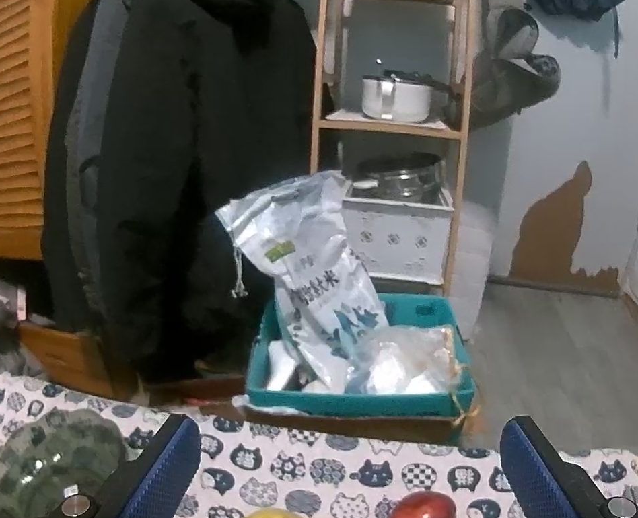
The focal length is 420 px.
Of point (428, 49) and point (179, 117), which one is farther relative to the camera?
point (428, 49)

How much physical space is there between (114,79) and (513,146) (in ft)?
4.481

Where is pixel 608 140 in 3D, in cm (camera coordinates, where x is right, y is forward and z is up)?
(112.9, 131.6, 51.3)

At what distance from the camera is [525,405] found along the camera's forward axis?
1011 millimetres

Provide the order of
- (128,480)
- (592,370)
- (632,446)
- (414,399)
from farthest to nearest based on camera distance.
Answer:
(592,370), (632,446), (414,399), (128,480)

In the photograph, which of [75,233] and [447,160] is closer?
[75,233]

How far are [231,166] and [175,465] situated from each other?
623 mm

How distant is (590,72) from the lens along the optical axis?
1.227 metres

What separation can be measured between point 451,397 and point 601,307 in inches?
53.51

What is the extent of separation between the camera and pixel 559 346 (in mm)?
1250

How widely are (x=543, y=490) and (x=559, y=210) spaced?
170.4 cm

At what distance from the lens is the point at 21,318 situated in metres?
0.950

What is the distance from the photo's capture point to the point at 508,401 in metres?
1.036

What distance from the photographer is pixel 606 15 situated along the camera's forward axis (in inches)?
43.45

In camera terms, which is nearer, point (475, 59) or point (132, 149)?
point (132, 149)

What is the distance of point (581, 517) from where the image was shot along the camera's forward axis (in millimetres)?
58

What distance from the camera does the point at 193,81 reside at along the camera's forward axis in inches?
25.01

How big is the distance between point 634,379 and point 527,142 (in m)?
0.953

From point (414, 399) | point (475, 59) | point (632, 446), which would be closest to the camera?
point (414, 399)

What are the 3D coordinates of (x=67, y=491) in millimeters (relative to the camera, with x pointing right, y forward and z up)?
(-322, 386, -273)

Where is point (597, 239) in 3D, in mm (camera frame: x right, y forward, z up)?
(1179, 1490, 120)

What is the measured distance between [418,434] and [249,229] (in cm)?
40.9

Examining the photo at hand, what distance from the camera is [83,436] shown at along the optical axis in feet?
1.521
